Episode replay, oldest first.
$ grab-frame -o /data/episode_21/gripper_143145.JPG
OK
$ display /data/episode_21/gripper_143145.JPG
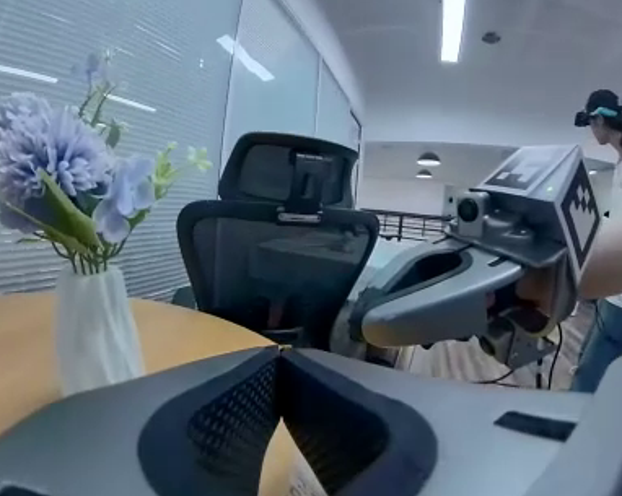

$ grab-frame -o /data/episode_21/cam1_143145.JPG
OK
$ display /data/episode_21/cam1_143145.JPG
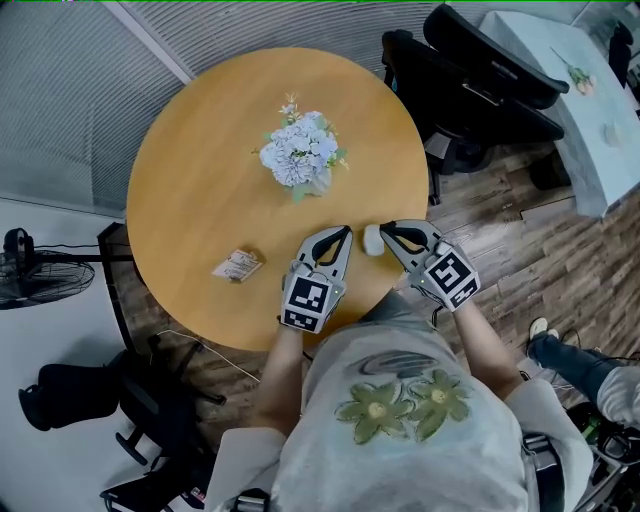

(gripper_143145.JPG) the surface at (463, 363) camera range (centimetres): 167
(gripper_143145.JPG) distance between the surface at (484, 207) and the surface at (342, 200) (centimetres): 47
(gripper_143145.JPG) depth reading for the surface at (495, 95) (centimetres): 266
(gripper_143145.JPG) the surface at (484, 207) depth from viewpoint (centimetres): 16
